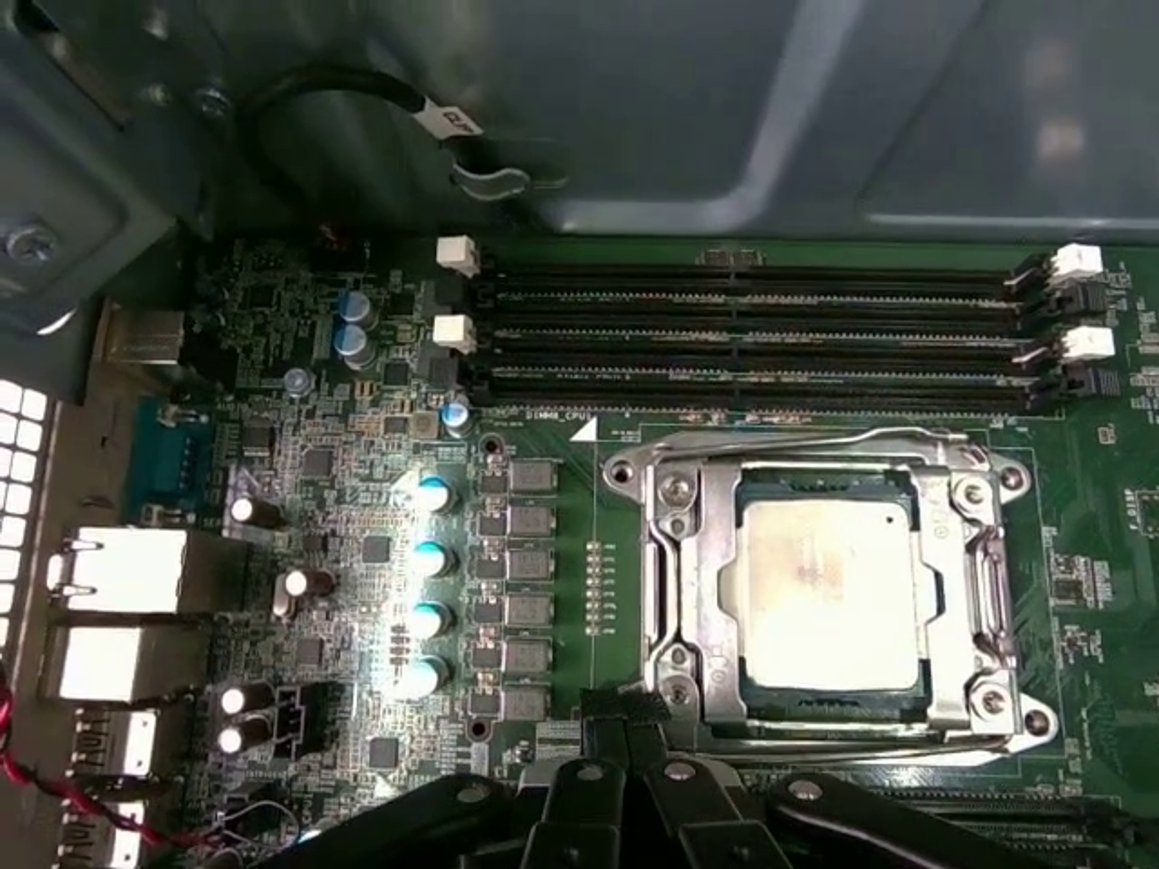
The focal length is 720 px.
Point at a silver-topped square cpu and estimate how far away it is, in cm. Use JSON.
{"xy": [832, 591], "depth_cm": 16.0}
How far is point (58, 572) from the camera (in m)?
0.142
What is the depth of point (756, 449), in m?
0.171
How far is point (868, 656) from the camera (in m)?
0.157
